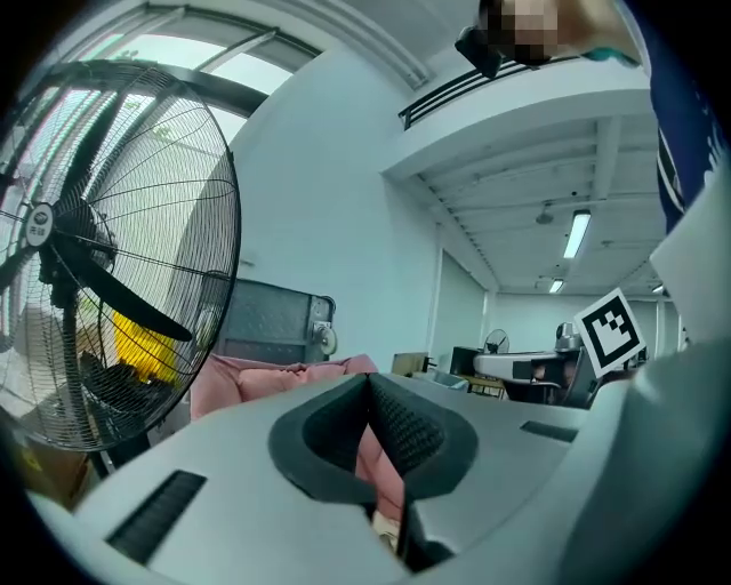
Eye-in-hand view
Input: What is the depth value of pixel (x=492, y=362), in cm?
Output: 15cm.
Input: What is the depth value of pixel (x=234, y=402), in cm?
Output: 34cm.
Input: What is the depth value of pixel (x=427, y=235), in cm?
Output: 207cm.
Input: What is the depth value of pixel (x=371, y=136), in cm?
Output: 140cm.
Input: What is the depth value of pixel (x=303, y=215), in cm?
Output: 104cm.
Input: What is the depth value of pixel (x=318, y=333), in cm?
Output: 86cm.
